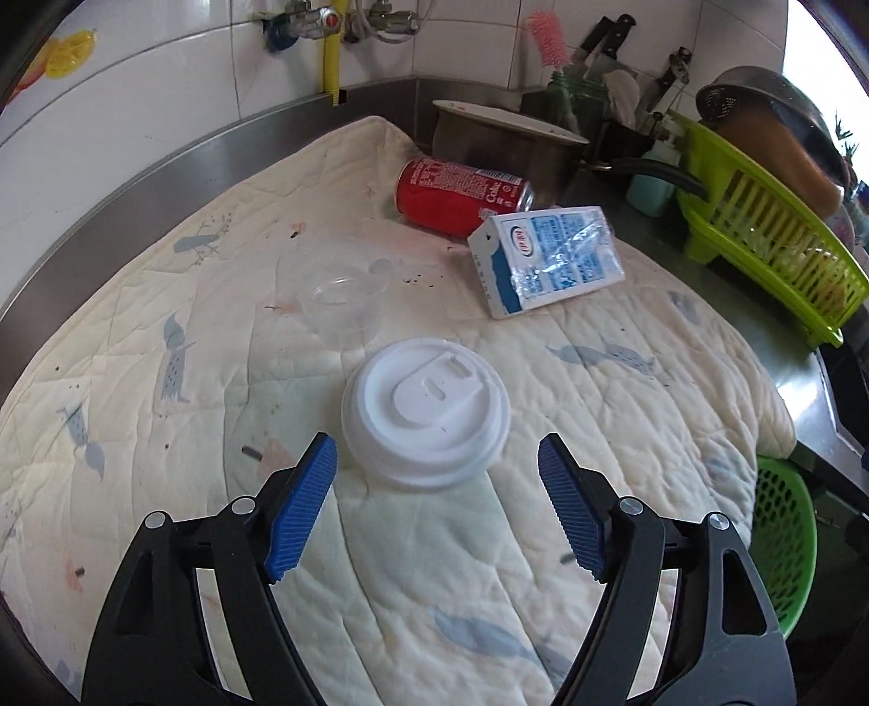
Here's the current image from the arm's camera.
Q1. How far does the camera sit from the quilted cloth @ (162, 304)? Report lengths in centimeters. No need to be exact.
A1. 20 cm

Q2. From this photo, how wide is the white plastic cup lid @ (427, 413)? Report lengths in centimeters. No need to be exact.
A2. 9 cm

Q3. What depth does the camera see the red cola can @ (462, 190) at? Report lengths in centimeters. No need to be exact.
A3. 24 cm

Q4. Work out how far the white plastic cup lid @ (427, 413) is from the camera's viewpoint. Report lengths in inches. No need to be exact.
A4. 7 in

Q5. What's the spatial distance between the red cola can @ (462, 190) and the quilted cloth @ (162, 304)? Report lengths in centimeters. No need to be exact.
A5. 26 cm

